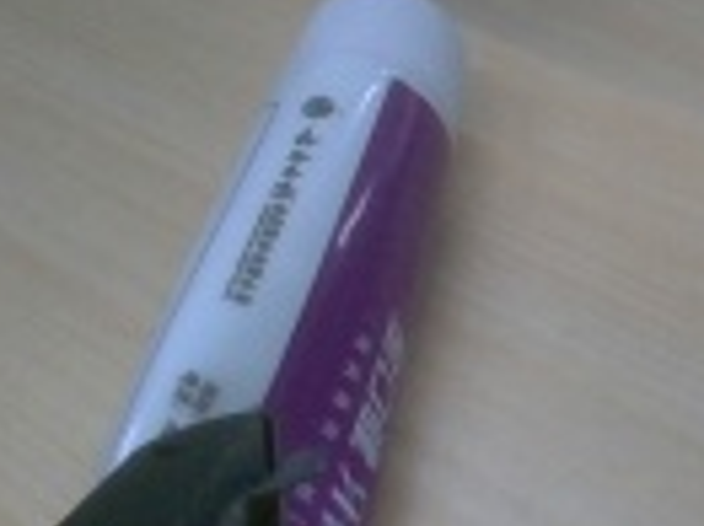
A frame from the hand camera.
Could you figure out which of the spot at pixel (51, 389) and the tube near (309, 265) is farther away?
The spot at pixel (51, 389) is further.
What distance separates the spot at pixel (309, 523) from the camera? (in centimeters) Roughly is fine.
Roughly 13 cm from the viewpoint.
i need the depth for the spot at pixel (196, 228)
(in centimeters) Roughly is fine.
Its depth is about 20 cm.
Can you tell me whether the spot at pixel (523, 24) or the spot at pixel (513, 421) is closer to the camera?
Should be the spot at pixel (513, 421).
Please report the distance between the lens and the spot at pixel (658, 491). (in centimeters) Roughly is fine.
Around 15 cm.
Quick one: depth of the spot at pixel (2, 313)? (in centimeters) Roughly is fine.
About 20 cm from the camera.
